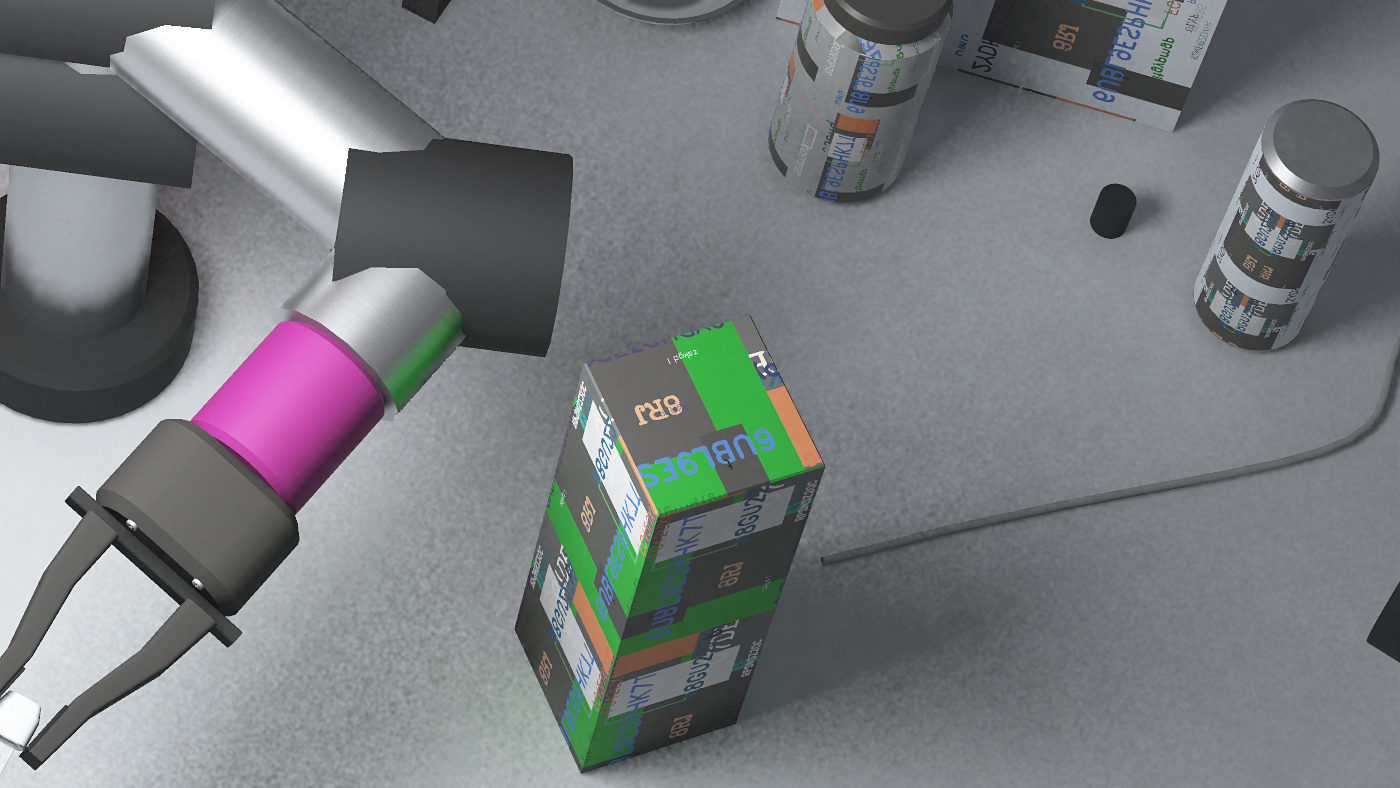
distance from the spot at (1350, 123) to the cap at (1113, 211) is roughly 14 cm
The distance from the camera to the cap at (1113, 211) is 234 cm.
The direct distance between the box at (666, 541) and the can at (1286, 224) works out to 38 cm.
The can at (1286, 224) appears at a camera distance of 225 cm.
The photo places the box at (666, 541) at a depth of 201 cm.
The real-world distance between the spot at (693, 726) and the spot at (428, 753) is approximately 11 cm.
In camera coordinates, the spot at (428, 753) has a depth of 217 cm.
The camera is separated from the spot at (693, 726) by 218 cm.
